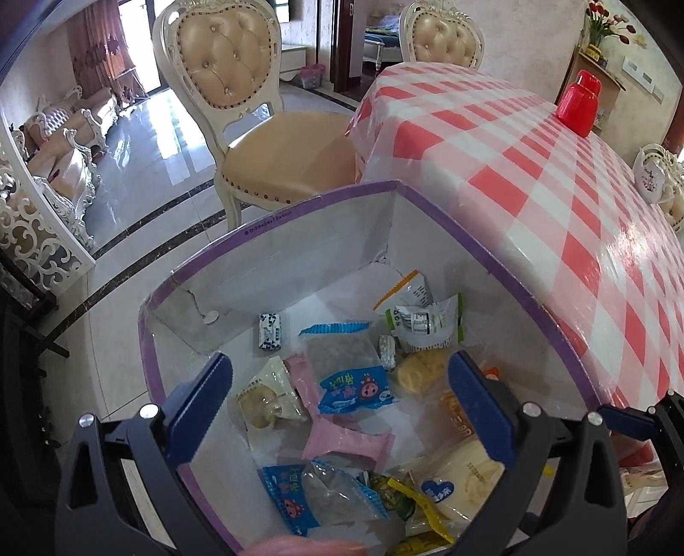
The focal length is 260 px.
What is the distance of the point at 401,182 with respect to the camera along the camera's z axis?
0.219 metres

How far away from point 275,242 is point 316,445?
0.166 metres

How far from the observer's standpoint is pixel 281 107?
2.917ft

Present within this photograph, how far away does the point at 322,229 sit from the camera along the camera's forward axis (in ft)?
0.764

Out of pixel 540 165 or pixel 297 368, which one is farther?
pixel 540 165

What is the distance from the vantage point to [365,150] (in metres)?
0.438

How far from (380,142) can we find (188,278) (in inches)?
10.56

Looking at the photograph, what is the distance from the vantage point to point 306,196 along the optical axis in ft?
2.085

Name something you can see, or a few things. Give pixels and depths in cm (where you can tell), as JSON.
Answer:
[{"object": "red-and-white checked cloth", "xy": [555, 170]}, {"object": "pink pig", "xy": [368, 388], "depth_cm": 19.9}, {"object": "white carved screen", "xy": [38, 239]}, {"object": "round yellow cake", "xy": [470, 483], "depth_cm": 12.7}, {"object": "pink packet", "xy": [346, 442], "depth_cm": 17.9}, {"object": "red jar", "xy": [579, 102]}]

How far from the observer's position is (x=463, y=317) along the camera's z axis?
234mm

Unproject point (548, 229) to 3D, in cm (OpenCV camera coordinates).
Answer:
(19.5, -4.9, 18.8)

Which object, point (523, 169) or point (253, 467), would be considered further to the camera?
point (523, 169)

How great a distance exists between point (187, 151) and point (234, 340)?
2033mm

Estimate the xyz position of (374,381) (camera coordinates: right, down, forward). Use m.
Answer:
(0.027, 0.082, 0.205)

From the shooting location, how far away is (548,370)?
157mm

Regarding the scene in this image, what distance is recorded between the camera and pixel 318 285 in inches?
11.27

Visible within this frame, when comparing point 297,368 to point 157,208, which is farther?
point 157,208

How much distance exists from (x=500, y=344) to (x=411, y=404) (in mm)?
100
